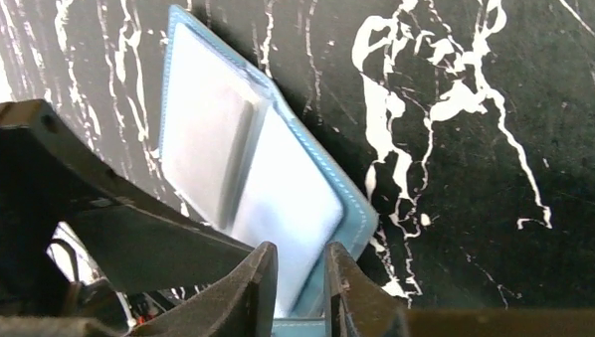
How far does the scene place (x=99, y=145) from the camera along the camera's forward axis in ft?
1.27

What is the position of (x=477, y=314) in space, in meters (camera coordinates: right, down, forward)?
(0.014, 0.012, 0.033)

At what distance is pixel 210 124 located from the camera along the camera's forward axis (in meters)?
0.22

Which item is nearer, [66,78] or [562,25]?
[562,25]

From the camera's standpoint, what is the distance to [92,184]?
0.576 ft

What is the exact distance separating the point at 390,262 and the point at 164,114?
16.3cm

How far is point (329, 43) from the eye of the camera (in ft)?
0.55

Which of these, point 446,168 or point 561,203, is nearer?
point 561,203

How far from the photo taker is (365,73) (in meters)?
0.16

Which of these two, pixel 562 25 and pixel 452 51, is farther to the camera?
pixel 452 51

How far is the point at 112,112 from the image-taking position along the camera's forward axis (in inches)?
13.52

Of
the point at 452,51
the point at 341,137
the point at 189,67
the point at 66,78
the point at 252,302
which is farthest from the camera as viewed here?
the point at 66,78

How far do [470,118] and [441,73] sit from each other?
0.02m

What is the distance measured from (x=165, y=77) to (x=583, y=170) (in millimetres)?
218

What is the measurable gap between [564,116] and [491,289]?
6.4 cm

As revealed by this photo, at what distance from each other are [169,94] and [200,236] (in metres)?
0.10

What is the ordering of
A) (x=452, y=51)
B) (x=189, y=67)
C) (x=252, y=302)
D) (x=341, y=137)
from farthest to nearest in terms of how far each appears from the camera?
(x=189, y=67) > (x=341, y=137) > (x=452, y=51) > (x=252, y=302)

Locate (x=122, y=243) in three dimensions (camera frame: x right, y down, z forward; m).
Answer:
(-0.077, 0.033, 0.193)

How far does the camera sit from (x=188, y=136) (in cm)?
24.2

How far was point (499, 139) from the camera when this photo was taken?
0.13 meters

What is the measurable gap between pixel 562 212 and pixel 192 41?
7.09 inches

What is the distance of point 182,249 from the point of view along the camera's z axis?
0.20m

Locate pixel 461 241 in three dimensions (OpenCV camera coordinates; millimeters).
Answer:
(58, 26, 148)
